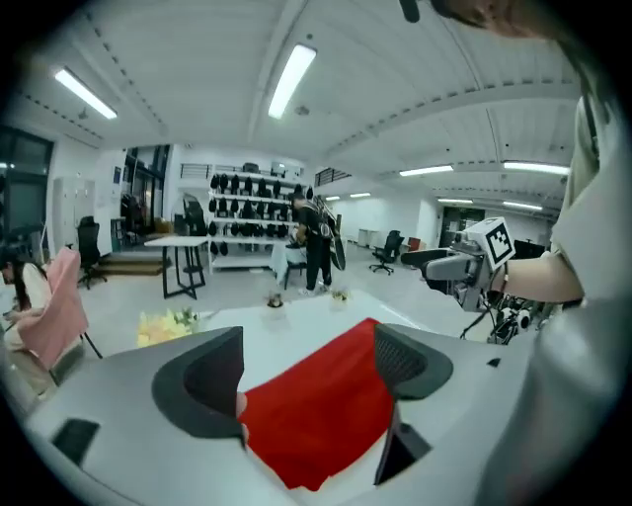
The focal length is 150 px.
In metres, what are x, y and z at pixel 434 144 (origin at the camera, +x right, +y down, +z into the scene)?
(2.339, -2.091, 2.003)

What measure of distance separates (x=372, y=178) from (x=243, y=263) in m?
4.45

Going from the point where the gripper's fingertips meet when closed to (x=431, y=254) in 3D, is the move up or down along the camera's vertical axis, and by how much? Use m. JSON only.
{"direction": "up", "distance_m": 0.050}

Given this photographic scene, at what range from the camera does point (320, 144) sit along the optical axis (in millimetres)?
3039

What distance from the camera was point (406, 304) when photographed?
2.14 metres

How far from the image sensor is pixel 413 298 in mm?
2323

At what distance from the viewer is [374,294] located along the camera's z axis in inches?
96.69

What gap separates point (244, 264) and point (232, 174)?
1726 mm

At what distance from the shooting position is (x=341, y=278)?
308.0 centimetres

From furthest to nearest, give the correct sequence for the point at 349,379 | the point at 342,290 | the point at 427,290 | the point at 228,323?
1. the point at 427,290
2. the point at 342,290
3. the point at 228,323
4. the point at 349,379

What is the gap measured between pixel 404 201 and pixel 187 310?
610.0 centimetres

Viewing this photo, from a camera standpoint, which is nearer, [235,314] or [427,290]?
[235,314]

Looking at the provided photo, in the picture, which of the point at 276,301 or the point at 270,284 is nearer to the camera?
the point at 276,301

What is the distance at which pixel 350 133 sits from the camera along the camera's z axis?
2433 mm

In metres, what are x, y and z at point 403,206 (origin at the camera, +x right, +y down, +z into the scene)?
(3.313, -1.718, 4.808)

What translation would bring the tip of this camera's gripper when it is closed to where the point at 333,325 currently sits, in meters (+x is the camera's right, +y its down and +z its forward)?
(0.055, 0.168, 0.315)

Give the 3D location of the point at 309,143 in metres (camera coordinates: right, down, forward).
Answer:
(-0.071, -2.557, 3.018)

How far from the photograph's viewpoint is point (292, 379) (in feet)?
0.70

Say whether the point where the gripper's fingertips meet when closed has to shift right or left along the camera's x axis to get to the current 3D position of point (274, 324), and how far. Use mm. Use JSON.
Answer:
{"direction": "left", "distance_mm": 120}

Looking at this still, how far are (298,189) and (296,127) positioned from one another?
1.25 m

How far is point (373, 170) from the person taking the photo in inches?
160.75

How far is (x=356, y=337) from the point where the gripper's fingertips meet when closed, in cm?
29.6

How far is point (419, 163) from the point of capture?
2.94m

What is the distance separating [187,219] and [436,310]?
15.558ft

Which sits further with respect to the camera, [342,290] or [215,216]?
[215,216]

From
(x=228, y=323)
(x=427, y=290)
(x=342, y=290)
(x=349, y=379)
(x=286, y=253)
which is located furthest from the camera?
(x=427, y=290)

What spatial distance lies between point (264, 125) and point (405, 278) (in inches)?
183.15
